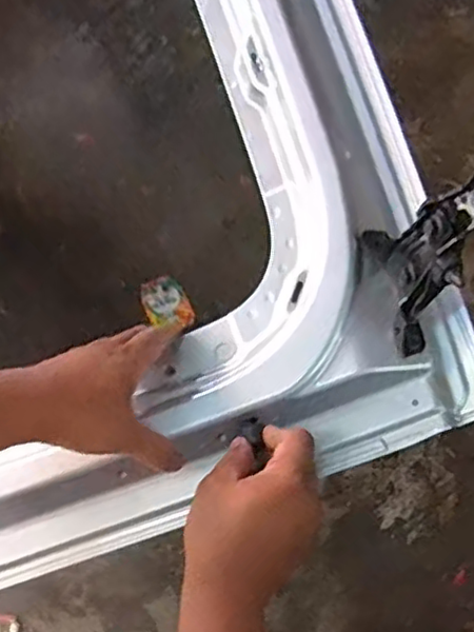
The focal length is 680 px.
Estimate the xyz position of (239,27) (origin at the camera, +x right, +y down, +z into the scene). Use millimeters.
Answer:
(2, -252, 678)

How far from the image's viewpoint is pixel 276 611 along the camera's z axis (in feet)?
4.190

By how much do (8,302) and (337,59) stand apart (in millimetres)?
1084

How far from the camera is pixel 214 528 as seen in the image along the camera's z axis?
451mm

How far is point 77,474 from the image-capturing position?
549mm

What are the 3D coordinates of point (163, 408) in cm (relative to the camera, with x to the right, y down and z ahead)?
(-6.1, 7.8, 55.9)

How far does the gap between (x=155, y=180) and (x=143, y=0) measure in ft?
1.494

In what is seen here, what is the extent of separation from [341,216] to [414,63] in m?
1.342

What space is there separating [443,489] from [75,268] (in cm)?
93.0

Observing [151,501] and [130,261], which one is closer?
[151,501]

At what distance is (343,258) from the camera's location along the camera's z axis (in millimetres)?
576

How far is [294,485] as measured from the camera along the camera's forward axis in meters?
0.460

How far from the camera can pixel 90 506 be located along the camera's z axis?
22.16 inches

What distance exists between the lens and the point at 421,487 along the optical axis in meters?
1.374

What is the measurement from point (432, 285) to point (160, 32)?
141.9 cm

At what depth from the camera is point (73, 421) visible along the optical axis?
46.1cm

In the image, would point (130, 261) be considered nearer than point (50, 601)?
No

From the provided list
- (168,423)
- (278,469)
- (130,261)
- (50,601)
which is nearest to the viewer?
(278,469)

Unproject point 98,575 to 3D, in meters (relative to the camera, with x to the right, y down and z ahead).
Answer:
(-0.265, 0.496, 1.235)

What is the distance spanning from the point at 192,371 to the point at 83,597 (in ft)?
2.763

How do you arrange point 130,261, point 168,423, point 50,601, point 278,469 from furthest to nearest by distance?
1. point 130,261
2. point 50,601
3. point 168,423
4. point 278,469

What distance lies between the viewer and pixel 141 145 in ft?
5.421

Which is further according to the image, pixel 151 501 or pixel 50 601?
pixel 50 601
